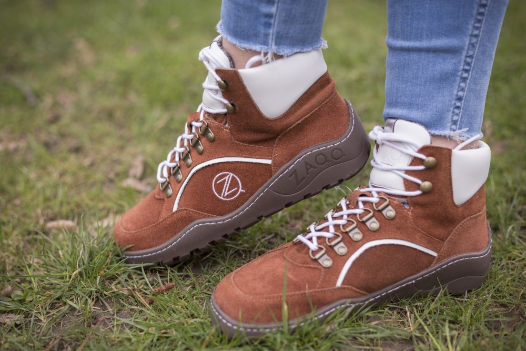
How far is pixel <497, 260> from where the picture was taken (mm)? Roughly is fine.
About 633 mm
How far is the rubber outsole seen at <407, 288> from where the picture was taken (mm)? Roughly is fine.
About 563 mm
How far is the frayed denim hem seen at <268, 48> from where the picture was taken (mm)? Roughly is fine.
About 553 mm
